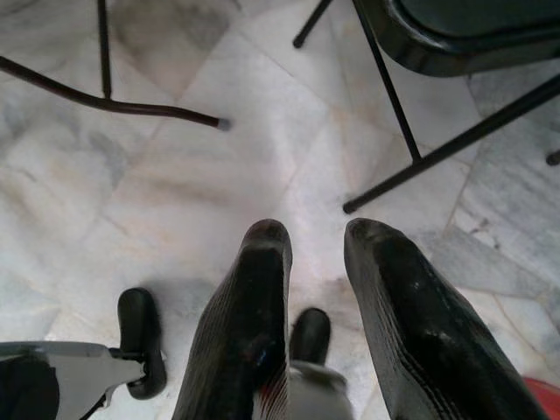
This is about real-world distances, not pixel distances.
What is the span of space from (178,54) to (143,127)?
0.698 ft

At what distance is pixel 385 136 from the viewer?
0.763 meters

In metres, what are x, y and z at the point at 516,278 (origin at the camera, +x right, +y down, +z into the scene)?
(0.471, 0.142, 0.690)

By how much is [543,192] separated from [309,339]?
22.27 inches

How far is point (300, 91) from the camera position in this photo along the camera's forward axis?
0.807 meters

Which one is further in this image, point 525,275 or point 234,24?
point 234,24

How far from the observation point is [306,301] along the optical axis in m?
0.690

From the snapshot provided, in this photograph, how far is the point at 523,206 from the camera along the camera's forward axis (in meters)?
0.718

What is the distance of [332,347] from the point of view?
26.18 inches

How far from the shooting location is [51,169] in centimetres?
79.8

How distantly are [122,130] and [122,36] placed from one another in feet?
0.918

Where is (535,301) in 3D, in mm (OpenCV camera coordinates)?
(499, 184, 679)

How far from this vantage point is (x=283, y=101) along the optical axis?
2.637 feet

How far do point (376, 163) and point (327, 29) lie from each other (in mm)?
360

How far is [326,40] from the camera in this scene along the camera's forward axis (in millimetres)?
838

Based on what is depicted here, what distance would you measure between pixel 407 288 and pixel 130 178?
2.609ft

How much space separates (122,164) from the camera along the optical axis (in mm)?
786

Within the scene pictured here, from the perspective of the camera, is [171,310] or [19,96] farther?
[19,96]

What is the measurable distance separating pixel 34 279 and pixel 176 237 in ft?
1.017

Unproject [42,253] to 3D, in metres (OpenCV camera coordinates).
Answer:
(-0.501, 0.099, 0.747)

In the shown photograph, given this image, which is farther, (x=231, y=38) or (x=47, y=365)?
(x=231, y=38)

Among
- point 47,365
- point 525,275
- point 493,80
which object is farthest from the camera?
point 493,80

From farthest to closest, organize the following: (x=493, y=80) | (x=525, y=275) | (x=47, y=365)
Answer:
(x=493, y=80) → (x=525, y=275) → (x=47, y=365)
